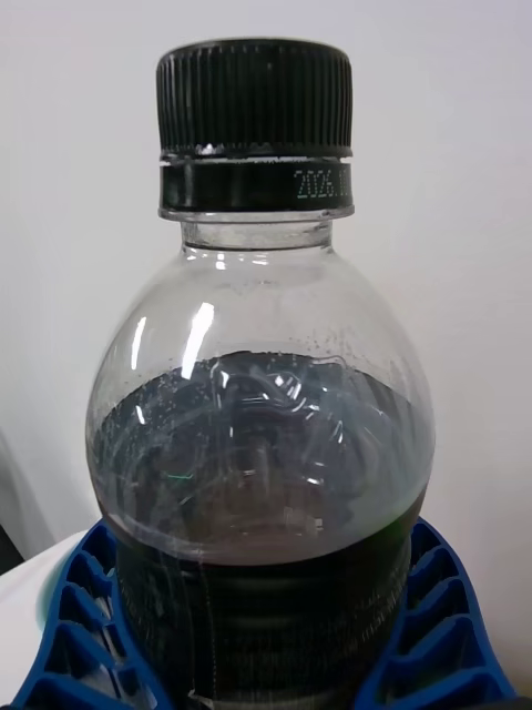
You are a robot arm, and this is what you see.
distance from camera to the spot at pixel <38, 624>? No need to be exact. 24 in.
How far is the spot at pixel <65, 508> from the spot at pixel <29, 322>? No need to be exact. 18 in.
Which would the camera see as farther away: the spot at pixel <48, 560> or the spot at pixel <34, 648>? The spot at pixel <48, 560>.
